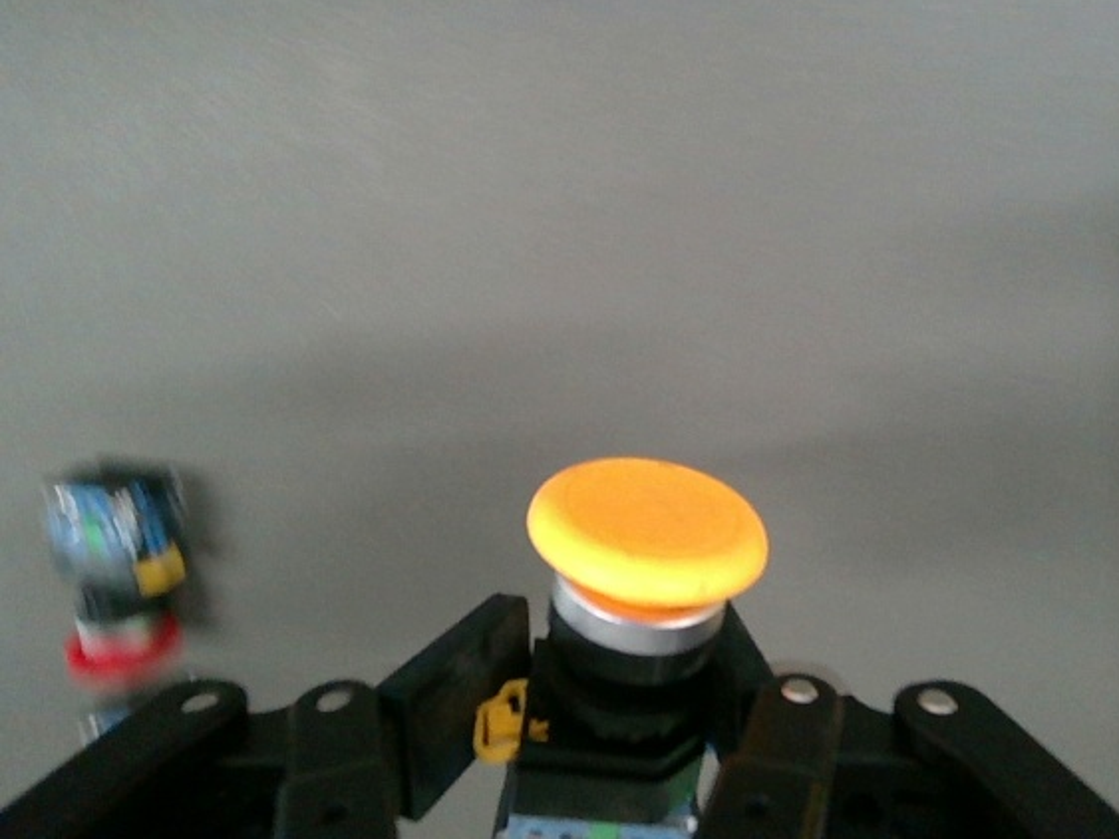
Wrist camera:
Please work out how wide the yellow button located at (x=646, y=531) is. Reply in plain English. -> Side to side, the width of the yellow button located at (x=646, y=531) is about 0.038 metres.
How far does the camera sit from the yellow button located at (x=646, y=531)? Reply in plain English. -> From where the picture was taken, the yellow button located at (x=646, y=531) is about 0.118 metres away.
